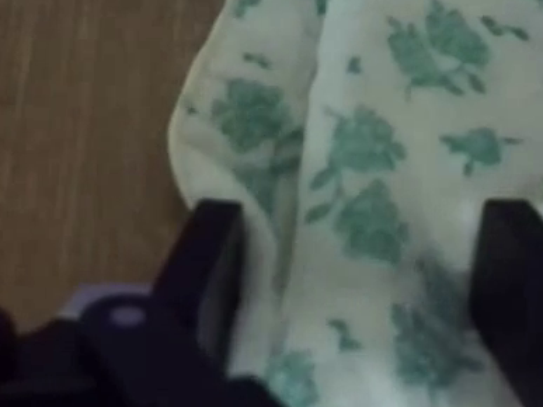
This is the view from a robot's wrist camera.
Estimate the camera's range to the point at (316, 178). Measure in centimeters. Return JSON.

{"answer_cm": 16.5}

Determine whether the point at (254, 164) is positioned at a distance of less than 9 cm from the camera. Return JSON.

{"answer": false}

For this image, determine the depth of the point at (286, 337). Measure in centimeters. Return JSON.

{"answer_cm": 15.3}

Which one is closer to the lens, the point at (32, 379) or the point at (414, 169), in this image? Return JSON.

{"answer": "point at (32, 379)"}

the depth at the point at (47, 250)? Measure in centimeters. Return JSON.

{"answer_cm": 16.9}

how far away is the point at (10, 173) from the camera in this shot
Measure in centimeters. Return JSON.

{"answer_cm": 17.8}

